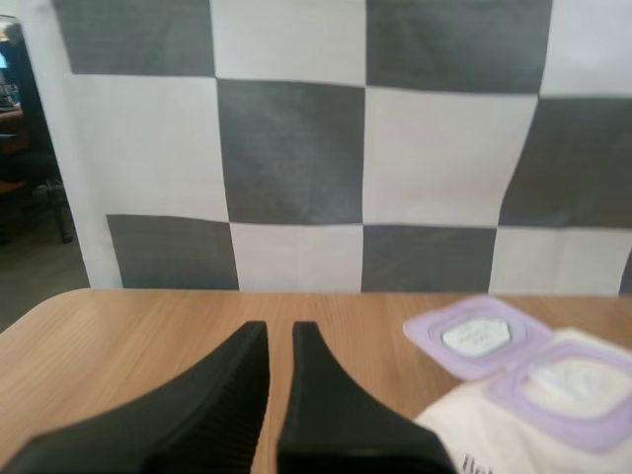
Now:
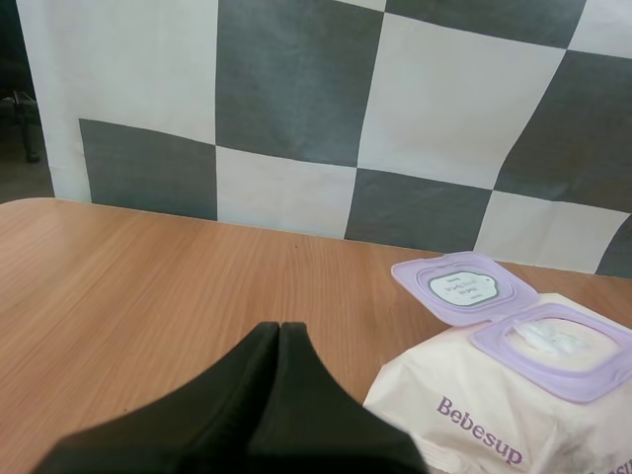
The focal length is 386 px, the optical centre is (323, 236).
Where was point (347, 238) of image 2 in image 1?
[363, 291]
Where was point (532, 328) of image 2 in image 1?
[547, 373]
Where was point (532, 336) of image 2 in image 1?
[547, 382]
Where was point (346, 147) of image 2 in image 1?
[350, 207]
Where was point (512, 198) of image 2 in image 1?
[518, 233]
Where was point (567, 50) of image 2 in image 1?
[539, 97]
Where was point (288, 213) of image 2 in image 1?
[305, 275]
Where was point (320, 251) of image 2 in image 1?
[339, 308]
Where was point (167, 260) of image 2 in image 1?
[196, 336]
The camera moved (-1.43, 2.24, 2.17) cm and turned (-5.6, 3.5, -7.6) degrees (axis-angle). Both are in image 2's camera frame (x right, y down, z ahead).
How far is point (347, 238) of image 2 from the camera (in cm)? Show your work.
Match in image 1: (363, 291)
Lens distortion: small
With the camera's turn undone = (363, 291) rotated by (5.6, -3.5, 7.6) degrees = (334, 256)
Disparity in y = 256 - 238 = 18 px
Pixels from centre = 256 - 236 = 20 px
Depth = (focal length · move down - pixels from centre · move ahead) / disparity = (386 · 2.24 - 20 · 2.17) / 18 = (864.64 - 43.4) / 18 = 821.24 / 18 = 45.6 cm
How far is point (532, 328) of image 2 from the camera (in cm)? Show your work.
Match in image 1: (547, 373)
Lens distortion: small
With the camera's turn undone = (547, 373) rotated by (5.6, -3.5, 7.6) degrees = (494, 353)
Disparity in x = 494 - 532 = -38 px
Pixels from centre = 494 - 323 = 171 px
Depth = (focal length · move right - pixels from centre · move ahead) / disparity = (386 · (-1.43) - 171 · 2.17) / (-38) = (-551.98 - 371.07) / (-38) = -923.05 / (-38) = 24.3 cm
